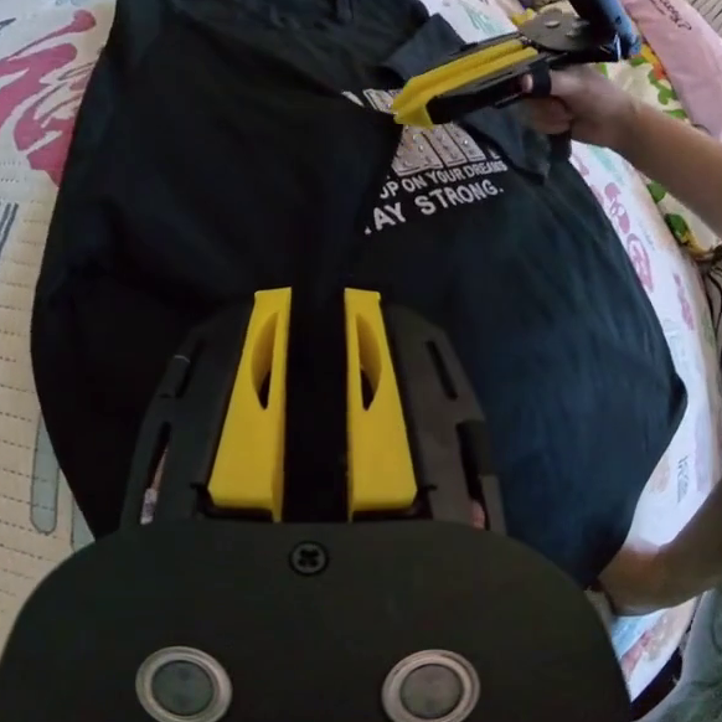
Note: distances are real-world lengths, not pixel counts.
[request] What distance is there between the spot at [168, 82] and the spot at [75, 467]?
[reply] My estimate is 266 mm.
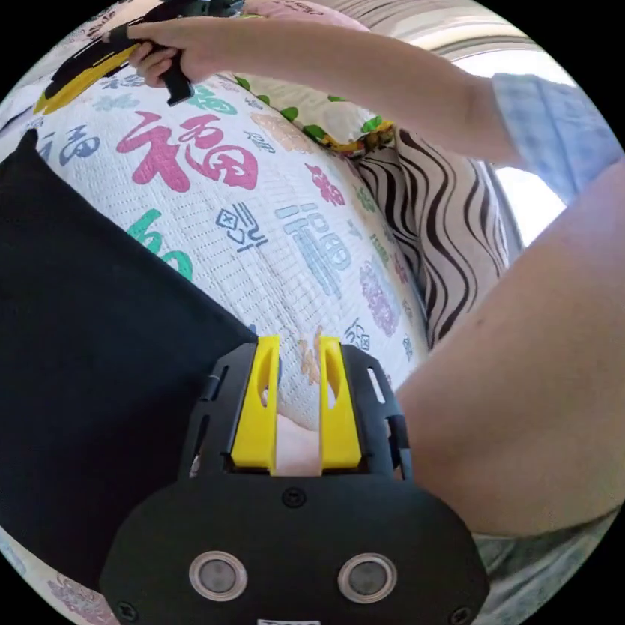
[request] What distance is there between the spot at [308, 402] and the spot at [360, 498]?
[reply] My estimate is 97 mm.
